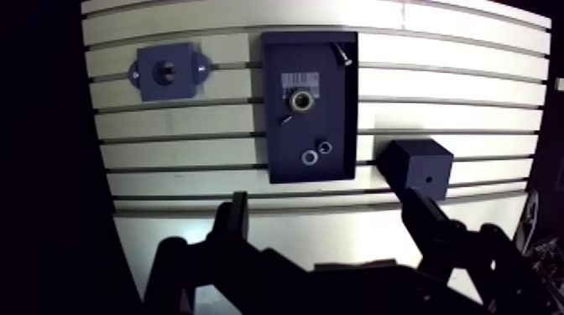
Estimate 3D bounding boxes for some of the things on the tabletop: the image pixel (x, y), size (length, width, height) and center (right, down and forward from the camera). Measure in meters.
- dark blue box: [317, 143], [0.215, 0.128, 0.032], [0.041, -0.065, 0.437] m

